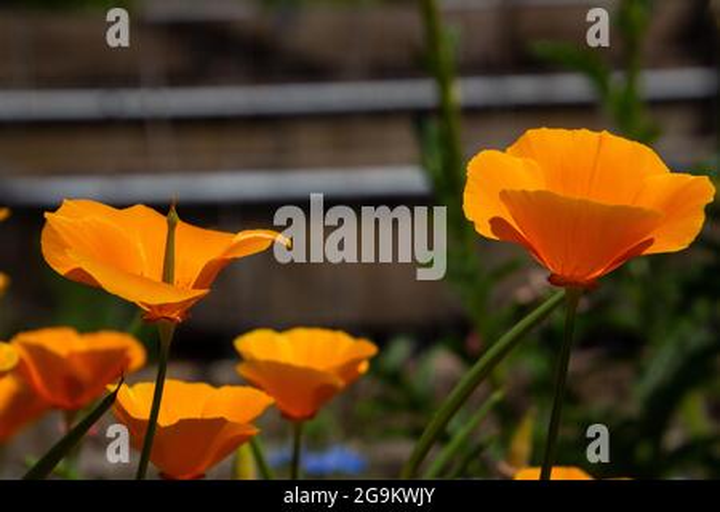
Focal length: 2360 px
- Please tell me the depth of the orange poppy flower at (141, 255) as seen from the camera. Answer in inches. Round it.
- About 24 inches.
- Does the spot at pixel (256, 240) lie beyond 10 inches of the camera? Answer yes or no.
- yes
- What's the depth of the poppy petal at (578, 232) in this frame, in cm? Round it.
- It's about 59 centimeters away.
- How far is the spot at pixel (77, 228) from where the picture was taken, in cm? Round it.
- The depth is 60 centimeters.
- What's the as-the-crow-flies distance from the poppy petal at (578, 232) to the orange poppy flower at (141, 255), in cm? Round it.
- I get 12 centimeters.
